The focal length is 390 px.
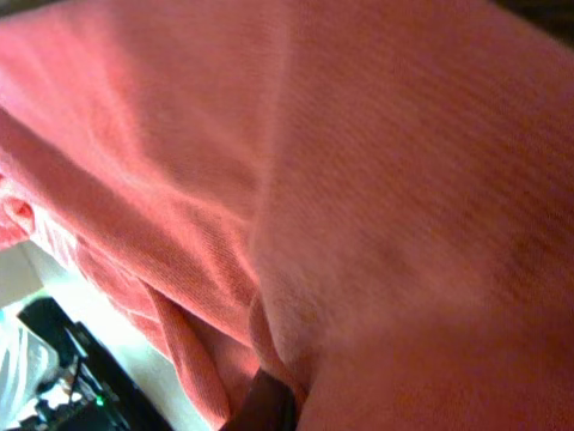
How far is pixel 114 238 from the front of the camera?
0.17m

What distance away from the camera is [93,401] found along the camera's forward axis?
1.585 feet

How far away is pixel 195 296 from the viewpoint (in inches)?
5.63

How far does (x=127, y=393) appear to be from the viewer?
47.4 cm

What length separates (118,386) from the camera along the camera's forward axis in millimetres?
485

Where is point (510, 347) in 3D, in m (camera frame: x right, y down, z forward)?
(0.036, 0.021, 0.059)

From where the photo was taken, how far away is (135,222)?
0.529 ft

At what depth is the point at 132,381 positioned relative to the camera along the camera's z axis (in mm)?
473

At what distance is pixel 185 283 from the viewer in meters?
0.14

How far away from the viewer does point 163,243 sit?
152 mm

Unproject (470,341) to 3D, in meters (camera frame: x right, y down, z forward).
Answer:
(0.031, 0.021, 0.063)
